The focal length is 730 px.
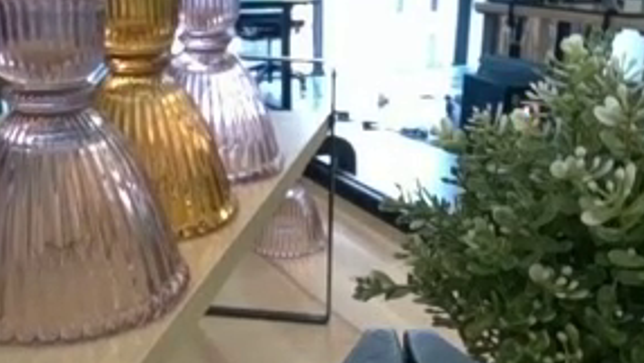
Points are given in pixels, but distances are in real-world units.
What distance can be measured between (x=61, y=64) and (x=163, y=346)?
7.7 cm

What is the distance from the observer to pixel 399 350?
96 mm

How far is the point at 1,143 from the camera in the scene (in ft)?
0.655

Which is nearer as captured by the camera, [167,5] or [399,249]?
[167,5]

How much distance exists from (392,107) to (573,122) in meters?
3.520

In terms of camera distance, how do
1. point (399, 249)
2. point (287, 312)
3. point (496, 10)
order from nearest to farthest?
point (287, 312) < point (399, 249) < point (496, 10)

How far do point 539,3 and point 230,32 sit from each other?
3.409 metres

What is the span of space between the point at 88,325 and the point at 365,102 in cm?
363.1

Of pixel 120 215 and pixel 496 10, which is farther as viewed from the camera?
pixel 496 10

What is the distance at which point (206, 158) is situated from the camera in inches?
10.85

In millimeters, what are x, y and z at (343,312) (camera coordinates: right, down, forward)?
(16, 95, 529)

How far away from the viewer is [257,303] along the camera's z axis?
533 mm

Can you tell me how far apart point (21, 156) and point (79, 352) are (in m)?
0.053

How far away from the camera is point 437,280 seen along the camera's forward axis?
0.271 m

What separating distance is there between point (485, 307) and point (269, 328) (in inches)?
10.89

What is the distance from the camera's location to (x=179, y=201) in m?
0.263

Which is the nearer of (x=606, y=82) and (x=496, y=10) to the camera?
(x=606, y=82)

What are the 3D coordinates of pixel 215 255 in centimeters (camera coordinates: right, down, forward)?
(-3.6, 2.6, 25.0)

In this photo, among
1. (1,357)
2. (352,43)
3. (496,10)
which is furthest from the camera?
(352,43)

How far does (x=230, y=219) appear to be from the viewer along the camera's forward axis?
28.4 cm

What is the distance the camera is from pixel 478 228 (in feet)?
0.836

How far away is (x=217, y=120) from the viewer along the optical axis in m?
0.322

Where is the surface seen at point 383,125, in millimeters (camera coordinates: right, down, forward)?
(293, -258, 3483)
